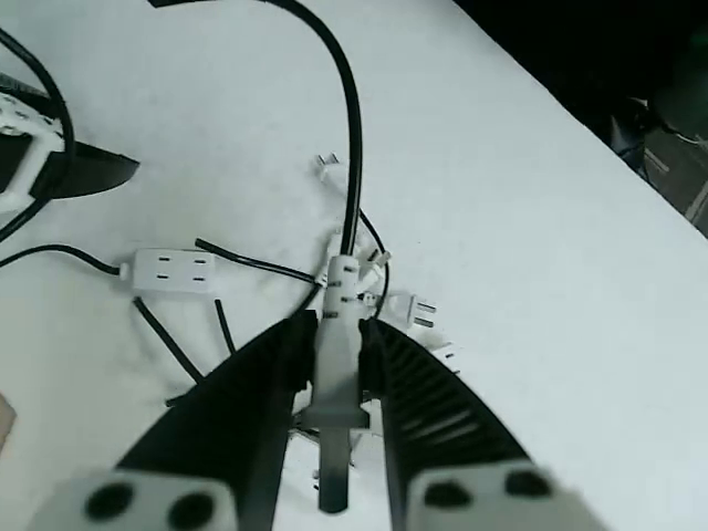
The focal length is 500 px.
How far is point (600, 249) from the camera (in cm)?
42.9
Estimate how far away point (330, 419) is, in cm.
11.6
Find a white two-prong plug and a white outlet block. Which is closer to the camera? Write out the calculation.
White two-prong plug: pixel (398, 309), depth ≈ 35.7 cm
White outlet block: pixel (175, 269), depth ≈ 31.6 cm
Comparison: 31.6 < 35.7
Closer: white outlet block
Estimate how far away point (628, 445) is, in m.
0.37
